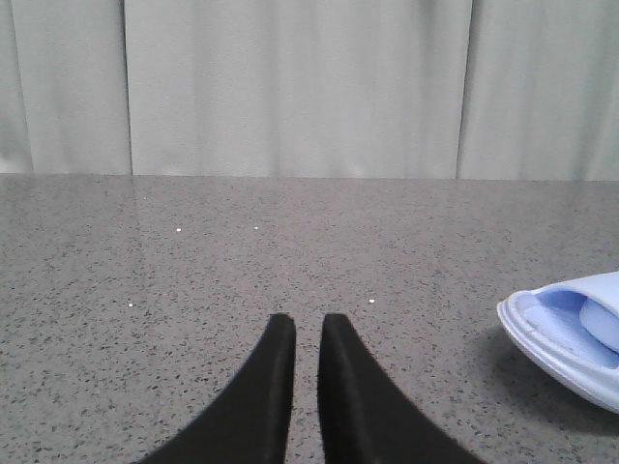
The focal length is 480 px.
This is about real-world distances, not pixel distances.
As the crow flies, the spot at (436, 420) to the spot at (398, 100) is eighteen inches.
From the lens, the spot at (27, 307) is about twelve inches away.
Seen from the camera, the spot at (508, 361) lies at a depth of eleven inches.
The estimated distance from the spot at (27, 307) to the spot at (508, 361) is twelve inches.
